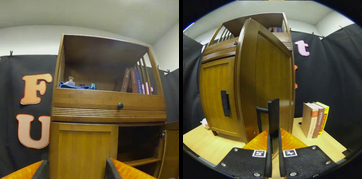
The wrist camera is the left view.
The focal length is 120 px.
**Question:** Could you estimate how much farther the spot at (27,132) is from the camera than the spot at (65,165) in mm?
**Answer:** 457mm

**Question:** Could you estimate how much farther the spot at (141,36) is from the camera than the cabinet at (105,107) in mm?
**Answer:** 2010mm

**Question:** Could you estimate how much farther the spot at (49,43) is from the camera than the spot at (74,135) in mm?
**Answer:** 1707mm

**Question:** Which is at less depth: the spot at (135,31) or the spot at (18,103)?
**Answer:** The spot at (18,103)

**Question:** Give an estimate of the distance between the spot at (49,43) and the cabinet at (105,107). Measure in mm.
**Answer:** 2144mm

